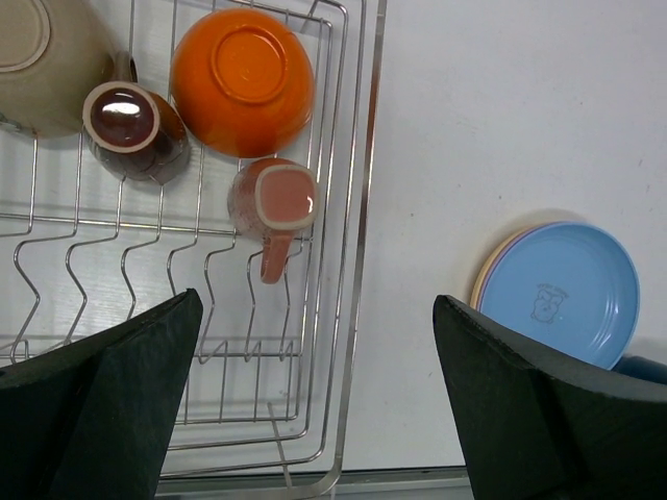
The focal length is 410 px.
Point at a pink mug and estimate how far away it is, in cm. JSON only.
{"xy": [272, 202], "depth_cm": 26.5}
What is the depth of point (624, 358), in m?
0.528
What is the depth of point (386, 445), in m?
0.448
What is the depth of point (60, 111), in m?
0.270
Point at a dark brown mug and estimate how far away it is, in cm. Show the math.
Location: (136, 134)
Opposite edges: (96, 158), (165, 101)
Span in pixels = √((165 - 96)² + (158 - 101)²) = 89 px
Real span ≈ 5.6 cm
Depth = focal length · real span / span in pixels = 410 · 5.6 / 89 = 25.8 cm
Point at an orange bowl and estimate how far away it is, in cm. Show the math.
Location: (242, 72)
Opposite edges: (172, 82), (313, 82)
Span in pixels = 313 - 172 = 141 px
Real span ≈ 10.5 cm
Depth = focal length · real span / span in pixels = 410 · 10.5 / 141 = 30.5 cm
